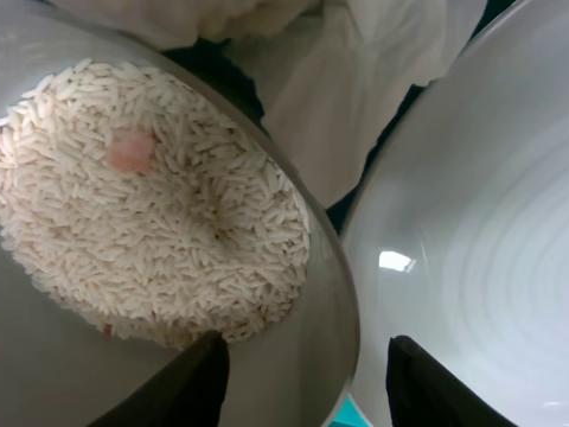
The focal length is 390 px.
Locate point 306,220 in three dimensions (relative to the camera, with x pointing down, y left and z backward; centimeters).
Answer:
(0.2, -0.6, -10.5)

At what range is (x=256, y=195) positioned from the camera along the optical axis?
0.104 m

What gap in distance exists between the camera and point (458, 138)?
9.3 centimetres

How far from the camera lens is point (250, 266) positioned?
0.374ft

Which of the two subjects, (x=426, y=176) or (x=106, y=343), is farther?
(x=106, y=343)

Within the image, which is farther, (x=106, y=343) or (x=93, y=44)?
(x=106, y=343)

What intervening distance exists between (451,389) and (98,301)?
0.107 meters

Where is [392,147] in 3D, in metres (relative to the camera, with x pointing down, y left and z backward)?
(-0.016, -0.027, -0.093)

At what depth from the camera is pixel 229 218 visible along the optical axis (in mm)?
108

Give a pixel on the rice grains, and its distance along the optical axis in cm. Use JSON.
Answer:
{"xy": [142, 224], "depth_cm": 11.0}

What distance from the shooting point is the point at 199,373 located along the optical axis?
0.074m

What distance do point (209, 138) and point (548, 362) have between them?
13.3cm

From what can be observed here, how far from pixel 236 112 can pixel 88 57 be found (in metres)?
0.036

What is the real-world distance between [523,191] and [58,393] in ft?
0.474

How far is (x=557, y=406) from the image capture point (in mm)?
135

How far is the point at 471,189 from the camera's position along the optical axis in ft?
0.328

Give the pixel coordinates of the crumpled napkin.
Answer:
[330,70]

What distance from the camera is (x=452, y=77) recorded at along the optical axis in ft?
0.273

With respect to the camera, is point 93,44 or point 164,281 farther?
point 164,281
